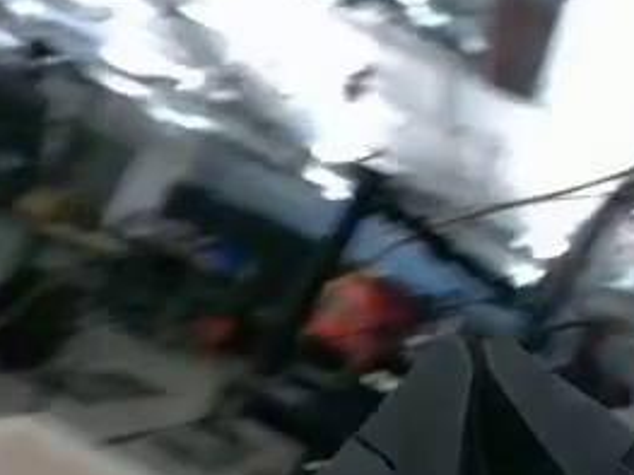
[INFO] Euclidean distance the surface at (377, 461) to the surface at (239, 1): 4.591m.
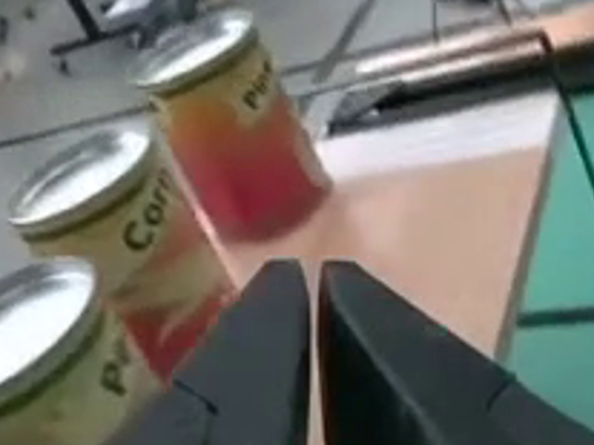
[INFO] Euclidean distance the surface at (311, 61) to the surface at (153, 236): 3.071m.
